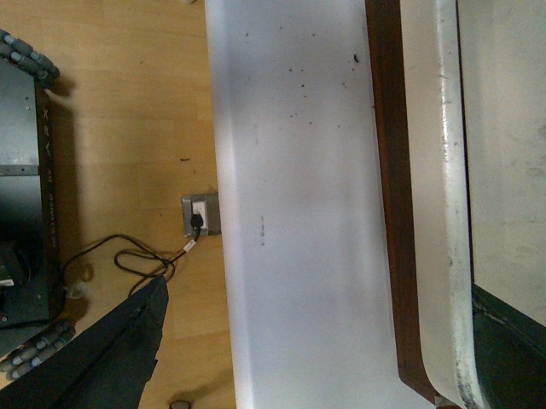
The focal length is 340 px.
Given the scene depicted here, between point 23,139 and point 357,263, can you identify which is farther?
point 23,139

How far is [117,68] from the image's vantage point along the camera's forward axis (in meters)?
0.905

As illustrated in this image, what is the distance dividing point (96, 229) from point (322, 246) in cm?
80.3

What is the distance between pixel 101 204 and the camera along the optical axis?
2.920 ft

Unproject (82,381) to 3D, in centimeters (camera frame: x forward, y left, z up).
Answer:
(6.4, 3.7, -3.3)

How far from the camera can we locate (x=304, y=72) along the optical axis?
25.3 cm

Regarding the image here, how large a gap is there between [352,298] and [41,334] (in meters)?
0.778

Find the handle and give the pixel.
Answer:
(449, 214)

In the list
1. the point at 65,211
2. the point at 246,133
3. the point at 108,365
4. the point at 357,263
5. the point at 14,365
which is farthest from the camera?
the point at 65,211

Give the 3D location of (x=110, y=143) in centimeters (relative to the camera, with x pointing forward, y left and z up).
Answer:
(89.9, 43.2, 17.3)

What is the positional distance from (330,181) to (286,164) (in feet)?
0.124

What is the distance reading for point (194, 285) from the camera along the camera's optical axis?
0.939m

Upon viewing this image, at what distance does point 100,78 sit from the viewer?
895 millimetres

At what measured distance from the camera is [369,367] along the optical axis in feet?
0.882

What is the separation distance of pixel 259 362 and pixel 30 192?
73.5 cm

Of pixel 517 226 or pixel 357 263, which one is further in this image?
pixel 357 263

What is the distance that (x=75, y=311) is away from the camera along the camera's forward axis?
862mm

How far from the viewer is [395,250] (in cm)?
26.2
